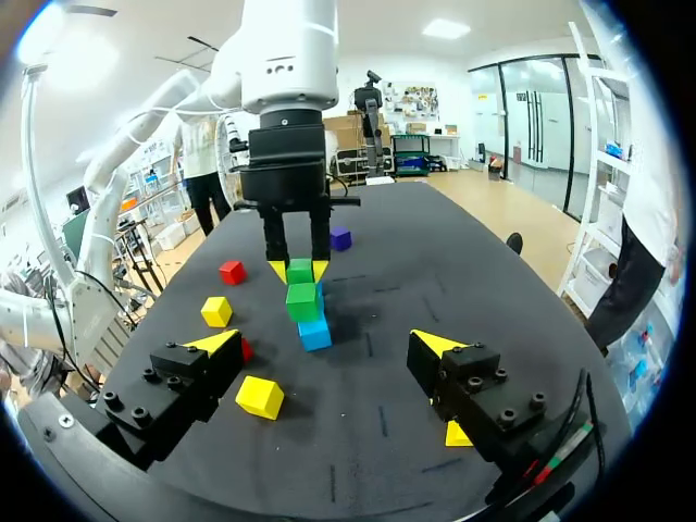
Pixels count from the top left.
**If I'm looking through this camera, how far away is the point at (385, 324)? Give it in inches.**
10.0

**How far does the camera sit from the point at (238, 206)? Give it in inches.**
9.4

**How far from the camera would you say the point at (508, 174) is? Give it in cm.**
341.1

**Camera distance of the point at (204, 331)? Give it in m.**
0.272

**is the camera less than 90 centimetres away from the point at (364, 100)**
No

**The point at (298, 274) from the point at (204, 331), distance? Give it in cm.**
16.2

